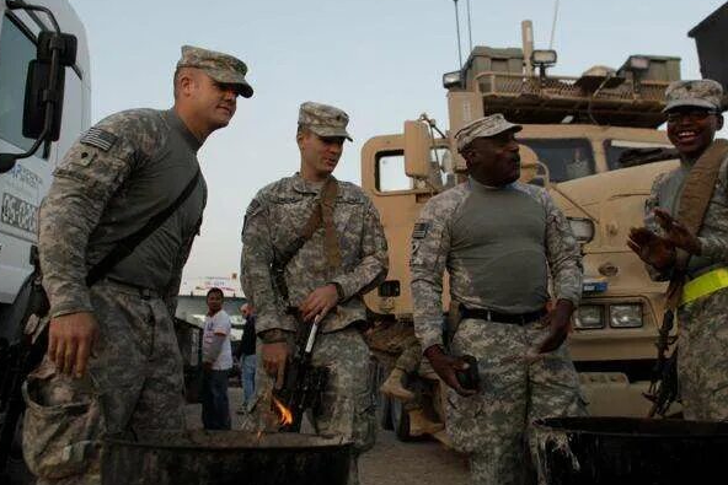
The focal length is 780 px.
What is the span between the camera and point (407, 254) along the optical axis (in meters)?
5.95

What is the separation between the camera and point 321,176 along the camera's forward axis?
3555 mm

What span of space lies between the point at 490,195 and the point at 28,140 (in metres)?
2.80

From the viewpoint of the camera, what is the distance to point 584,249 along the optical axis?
4408 mm

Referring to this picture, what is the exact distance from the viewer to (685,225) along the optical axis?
2.98 m

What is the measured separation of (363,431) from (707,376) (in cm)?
138

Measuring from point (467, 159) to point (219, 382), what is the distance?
573 cm

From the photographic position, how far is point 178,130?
280 cm

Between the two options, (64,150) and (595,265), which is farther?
(64,150)

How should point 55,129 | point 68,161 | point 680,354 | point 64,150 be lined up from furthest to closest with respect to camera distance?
1. point 64,150
2. point 55,129
3. point 680,354
4. point 68,161

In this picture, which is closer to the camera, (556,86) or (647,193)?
(647,193)

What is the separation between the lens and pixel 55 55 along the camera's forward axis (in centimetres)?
400

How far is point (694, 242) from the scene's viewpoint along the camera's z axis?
278 cm

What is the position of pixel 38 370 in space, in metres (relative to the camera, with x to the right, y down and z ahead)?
(-1.02, 0.40, 2.51)

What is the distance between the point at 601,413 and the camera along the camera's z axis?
3795mm

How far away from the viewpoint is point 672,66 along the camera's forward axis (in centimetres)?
717

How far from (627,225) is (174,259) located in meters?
2.83

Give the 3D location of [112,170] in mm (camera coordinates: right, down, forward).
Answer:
(-803, -233, 2541)

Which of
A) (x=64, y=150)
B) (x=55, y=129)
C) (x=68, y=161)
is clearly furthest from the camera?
(x=64, y=150)

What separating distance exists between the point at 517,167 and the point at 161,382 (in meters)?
1.71

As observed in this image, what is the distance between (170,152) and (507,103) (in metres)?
4.45

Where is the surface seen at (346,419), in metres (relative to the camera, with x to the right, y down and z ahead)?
(-0.07, 0.72, 3.17)

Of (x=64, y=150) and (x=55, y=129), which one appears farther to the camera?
(x=64, y=150)
